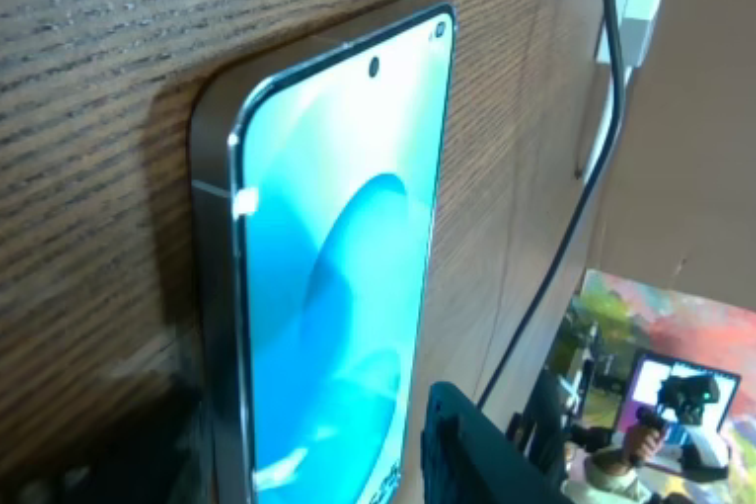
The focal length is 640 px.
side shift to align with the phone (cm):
right 0.1
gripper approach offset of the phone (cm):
1.4
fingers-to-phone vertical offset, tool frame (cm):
up 4.2
